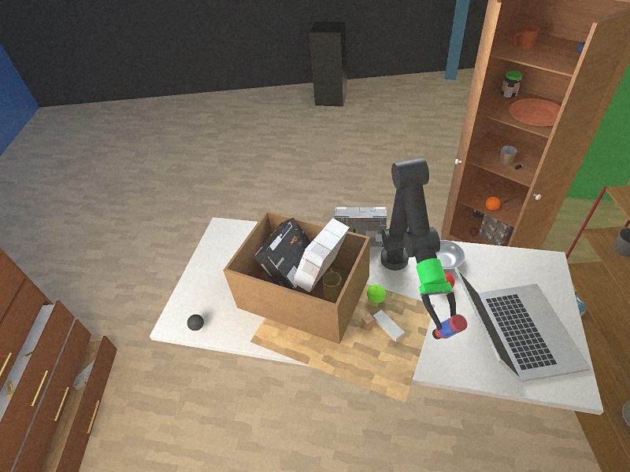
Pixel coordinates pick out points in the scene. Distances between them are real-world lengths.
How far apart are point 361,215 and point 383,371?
563 mm

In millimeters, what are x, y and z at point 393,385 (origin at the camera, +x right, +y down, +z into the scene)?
(240, 457, 1284)

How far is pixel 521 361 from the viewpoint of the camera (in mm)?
1291

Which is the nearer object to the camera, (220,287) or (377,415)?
(220,287)

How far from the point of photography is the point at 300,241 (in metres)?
1.485

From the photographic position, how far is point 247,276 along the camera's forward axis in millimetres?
1338

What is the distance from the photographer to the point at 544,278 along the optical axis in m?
1.510

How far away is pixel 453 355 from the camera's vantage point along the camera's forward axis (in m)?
1.334

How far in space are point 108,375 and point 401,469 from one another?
151.9 centimetres

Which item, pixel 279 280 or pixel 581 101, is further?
pixel 581 101

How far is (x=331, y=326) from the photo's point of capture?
1.329 m

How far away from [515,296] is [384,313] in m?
0.458

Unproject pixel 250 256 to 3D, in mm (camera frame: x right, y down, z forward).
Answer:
(-232, 74, 1496)

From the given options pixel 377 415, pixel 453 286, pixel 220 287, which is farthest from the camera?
pixel 377 415

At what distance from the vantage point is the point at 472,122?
73.00 inches

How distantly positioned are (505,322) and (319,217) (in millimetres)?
1680

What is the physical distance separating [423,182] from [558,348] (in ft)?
2.235

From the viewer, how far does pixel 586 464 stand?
5.770ft

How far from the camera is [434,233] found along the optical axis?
1260 millimetres

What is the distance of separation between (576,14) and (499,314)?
1390mm

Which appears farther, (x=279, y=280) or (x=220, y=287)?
(x=220, y=287)

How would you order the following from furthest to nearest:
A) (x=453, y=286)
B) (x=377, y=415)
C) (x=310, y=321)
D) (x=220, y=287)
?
(x=377, y=415) → (x=220, y=287) → (x=453, y=286) → (x=310, y=321)

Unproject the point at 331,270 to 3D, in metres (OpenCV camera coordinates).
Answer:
(0.061, 0.123, 1.512)
